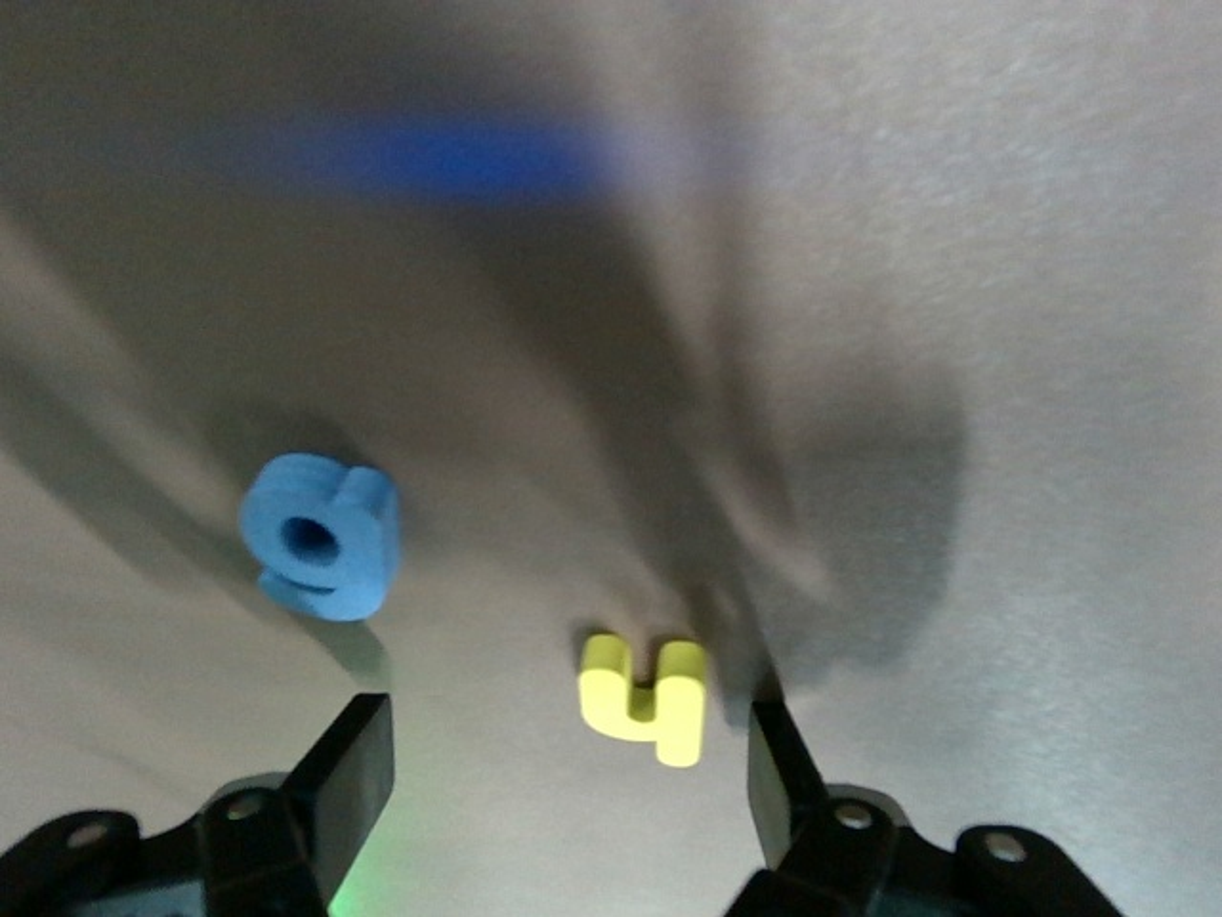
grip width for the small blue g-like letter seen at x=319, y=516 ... 1.0 inches
